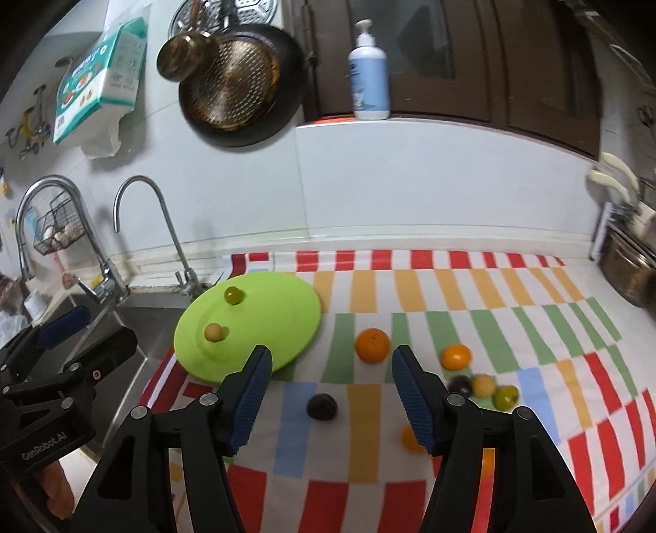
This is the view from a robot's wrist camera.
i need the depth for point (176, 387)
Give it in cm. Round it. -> 26
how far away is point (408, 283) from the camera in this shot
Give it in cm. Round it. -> 39
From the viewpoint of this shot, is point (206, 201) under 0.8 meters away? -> Yep
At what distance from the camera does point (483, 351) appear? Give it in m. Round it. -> 0.27
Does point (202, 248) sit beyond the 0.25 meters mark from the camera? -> Yep
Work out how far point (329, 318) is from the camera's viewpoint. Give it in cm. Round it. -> 35
